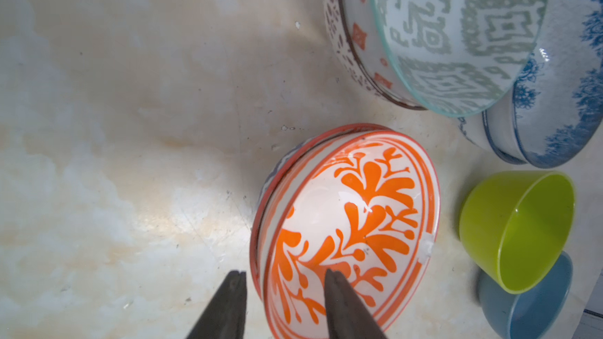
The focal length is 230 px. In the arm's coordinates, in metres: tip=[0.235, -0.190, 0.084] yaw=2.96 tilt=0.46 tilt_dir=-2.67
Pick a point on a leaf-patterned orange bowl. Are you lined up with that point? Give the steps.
Leaf-patterned orange bowl: pixel (357, 201)
Where the gripper would land: (272, 266)
Offset right in the picture ≈ 0.077 m
Offset up in the picture ≈ -0.002 m
Picture right, in the arm's axes = (cos(yaw), sin(yaw)) = (cos(2.96), sin(2.96)) = (-0.984, 0.181)
Picture up, in the arm's axes = (-sin(yaw), cos(yaw)) = (-0.181, -0.984)
Move = offset right × picture right + offset up × picture up = 0.077 × (-0.984, 0.181) + (-0.002) × (-0.181, -0.984) = (-0.075, 0.016) m
New position = tip + move = (0.235, -0.190) + (-0.075, 0.016) = (0.160, -0.174) m
Distance to move = √((-0.075)² + 0.016²) = 0.077 m
Lined up (within 0.02 m)? 0.077 ≥ 0.02, so no
